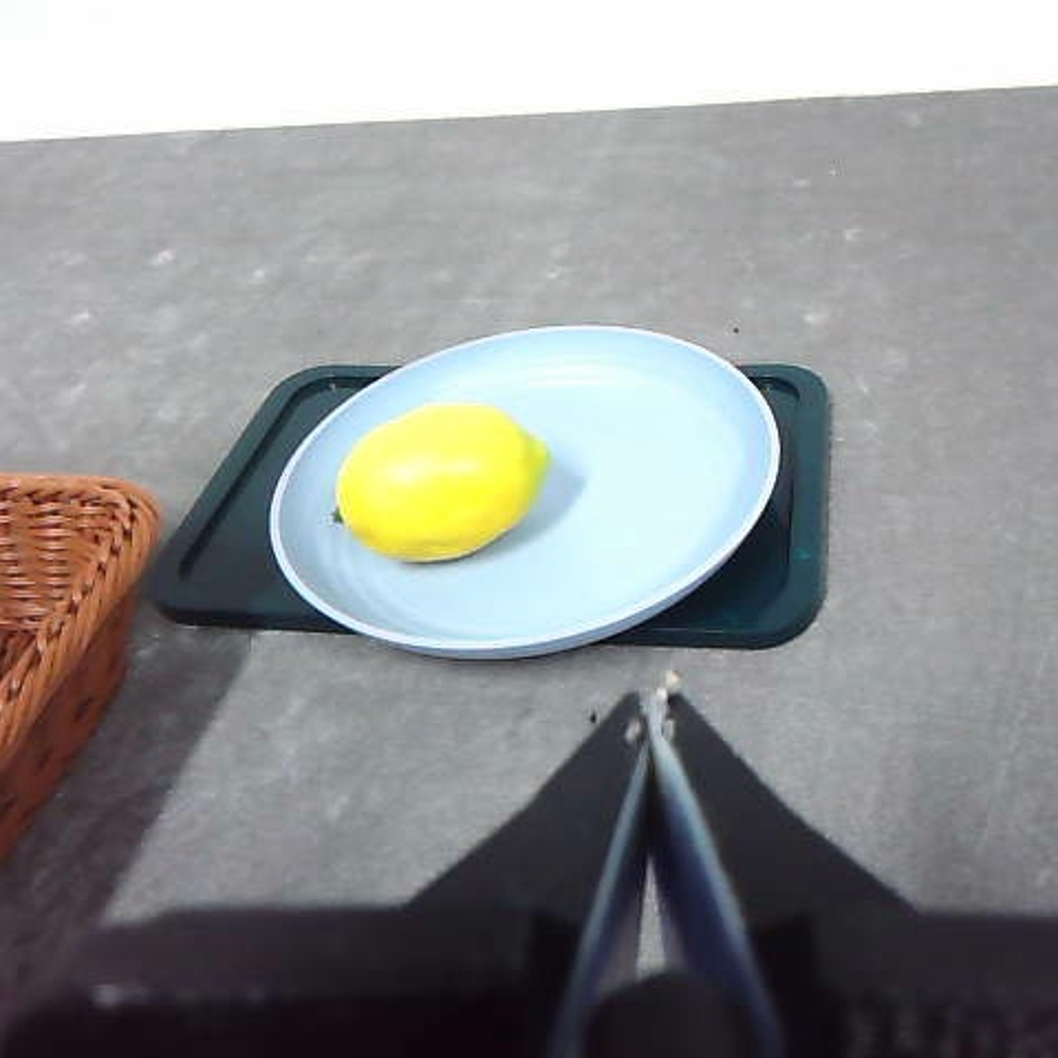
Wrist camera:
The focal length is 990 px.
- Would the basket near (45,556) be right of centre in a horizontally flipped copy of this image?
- Yes.
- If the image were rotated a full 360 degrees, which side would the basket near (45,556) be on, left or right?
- Left.
